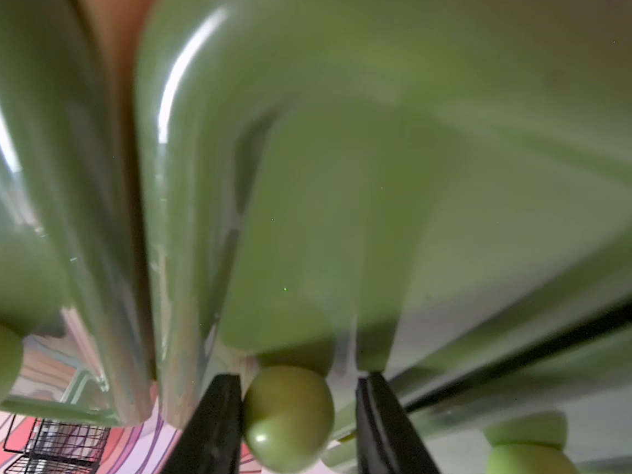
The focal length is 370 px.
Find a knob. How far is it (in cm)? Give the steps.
Pixel: (288, 420)
Edge pixels: (245, 420), (334, 420)
Apparent size = 334 - 245 = 89 px
Physical size ~ 2.1 cm
Depth = focal length * physical size / apparent size = 370 * 2.1 / 89 = 8.7 cm
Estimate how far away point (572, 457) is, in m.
0.11
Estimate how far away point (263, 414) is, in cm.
8.6
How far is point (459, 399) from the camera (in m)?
0.10
